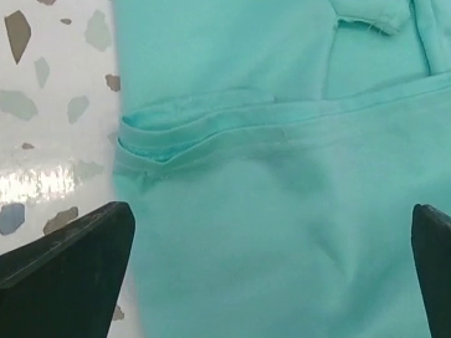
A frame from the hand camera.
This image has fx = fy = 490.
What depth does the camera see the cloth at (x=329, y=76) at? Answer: About 28.1 centimetres.
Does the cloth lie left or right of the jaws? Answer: Right.
